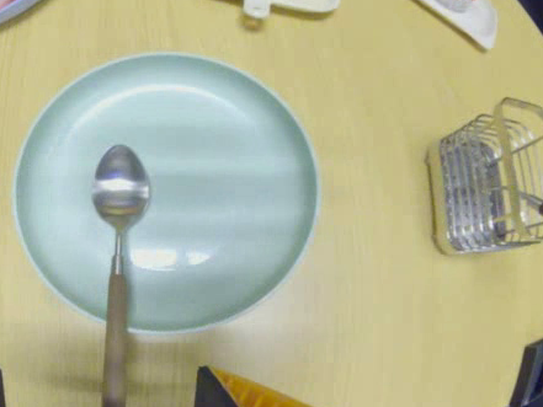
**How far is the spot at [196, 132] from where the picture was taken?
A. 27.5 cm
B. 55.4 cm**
A

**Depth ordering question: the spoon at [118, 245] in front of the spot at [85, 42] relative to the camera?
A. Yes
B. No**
A

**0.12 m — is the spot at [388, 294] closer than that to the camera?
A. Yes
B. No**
B

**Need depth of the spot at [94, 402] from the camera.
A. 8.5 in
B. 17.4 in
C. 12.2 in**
A

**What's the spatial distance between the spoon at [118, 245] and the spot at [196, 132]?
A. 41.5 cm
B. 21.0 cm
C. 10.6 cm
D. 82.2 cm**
C

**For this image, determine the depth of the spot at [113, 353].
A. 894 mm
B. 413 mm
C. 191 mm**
C

